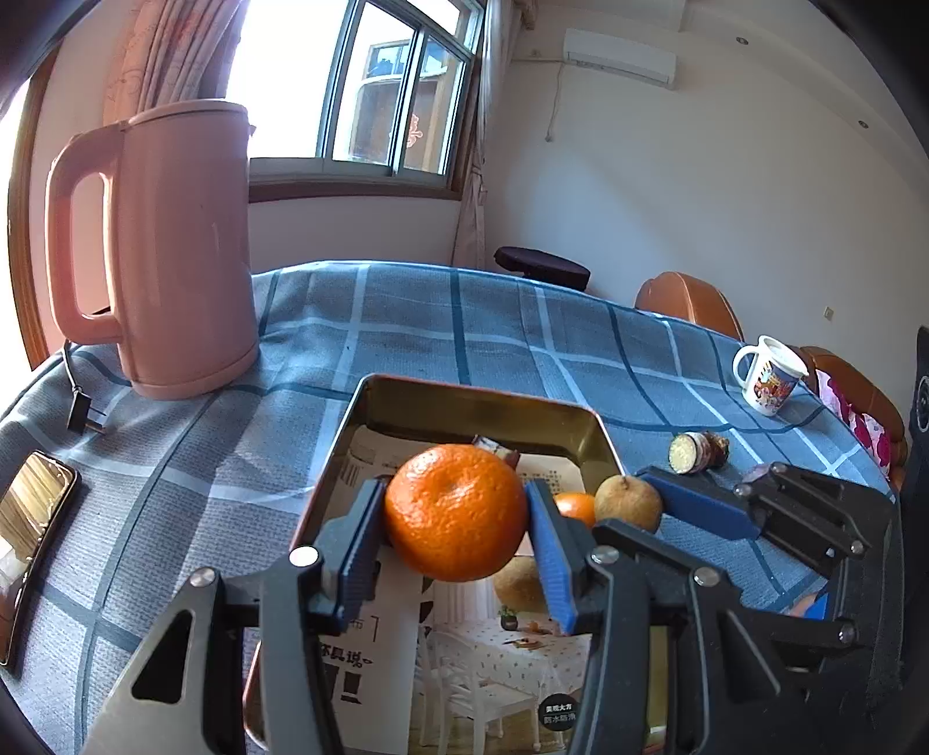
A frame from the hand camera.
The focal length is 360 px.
width check, the large orange seen at [456, 512] vs 20 mm: is it wider -> yep
How far is the tan round fruit seen at [624, 496] from the pink kettle seen at [179, 331] (millimeters)? A rough figure will do. -> 298
how far away is the large orange seen at [456, 512] from the camera in this shot
(Unit: millimeters) A rough figure will do. -> 98
